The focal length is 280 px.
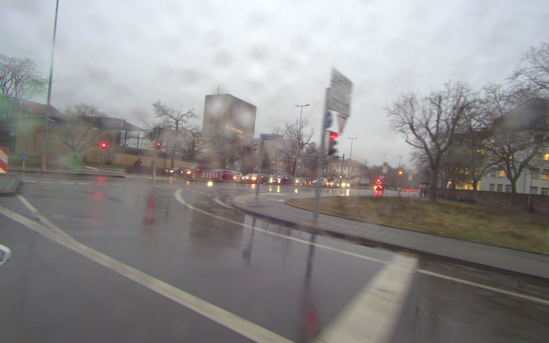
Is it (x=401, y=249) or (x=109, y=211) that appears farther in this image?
(x=109, y=211)

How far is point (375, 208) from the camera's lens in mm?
14190

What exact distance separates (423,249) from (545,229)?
9839 mm

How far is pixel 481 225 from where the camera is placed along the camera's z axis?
38.9 ft

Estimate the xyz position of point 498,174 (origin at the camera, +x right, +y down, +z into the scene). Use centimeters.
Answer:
(4812, -89, 6096)

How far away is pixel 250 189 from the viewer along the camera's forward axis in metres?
21.6

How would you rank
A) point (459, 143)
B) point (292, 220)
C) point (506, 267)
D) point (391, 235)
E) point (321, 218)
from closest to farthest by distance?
point (506, 267)
point (391, 235)
point (292, 220)
point (321, 218)
point (459, 143)

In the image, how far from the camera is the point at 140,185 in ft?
51.0

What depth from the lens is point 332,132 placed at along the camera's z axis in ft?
32.1

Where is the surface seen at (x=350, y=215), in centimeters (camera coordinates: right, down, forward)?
(316, 146, 1194)

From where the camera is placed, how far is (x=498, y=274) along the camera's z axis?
255 inches

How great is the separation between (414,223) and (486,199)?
41762 millimetres

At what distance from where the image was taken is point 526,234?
395 inches

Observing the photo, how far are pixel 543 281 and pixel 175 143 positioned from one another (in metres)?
55.7

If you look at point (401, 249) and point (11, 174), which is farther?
point (11, 174)

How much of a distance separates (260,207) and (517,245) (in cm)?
910

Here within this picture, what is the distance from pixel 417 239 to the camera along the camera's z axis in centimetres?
883

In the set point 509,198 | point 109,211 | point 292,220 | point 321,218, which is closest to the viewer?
point 109,211

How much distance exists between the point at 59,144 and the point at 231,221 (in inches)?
247

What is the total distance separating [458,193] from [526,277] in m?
56.0

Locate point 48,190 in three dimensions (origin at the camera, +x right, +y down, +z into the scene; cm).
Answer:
(-738, 36, 916)

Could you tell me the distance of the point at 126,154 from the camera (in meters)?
54.8
